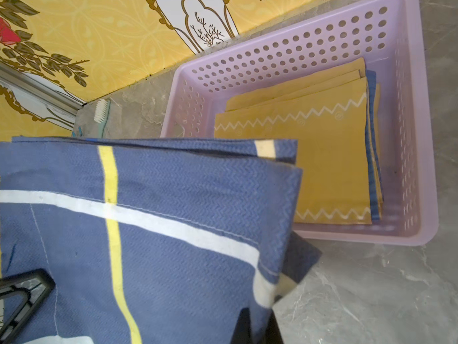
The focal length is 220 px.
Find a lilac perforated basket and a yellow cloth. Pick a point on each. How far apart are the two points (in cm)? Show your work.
Lilac perforated basket: at (373, 28), depth ≈ 28.3 cm
Yellow cloth: at (242, 101), depth ≈ 39.0 cm
Gap across the image ≈ 17.4 cm
Depth gap = 39.0 - 28.3 = 10.7 cm
Straight-line distance = √(gap across the image² + depth gap²) = √(17.4² + 10.7²) = 20.4 cm
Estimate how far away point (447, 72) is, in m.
0.279
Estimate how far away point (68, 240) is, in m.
0.155
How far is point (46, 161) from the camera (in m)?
0.148
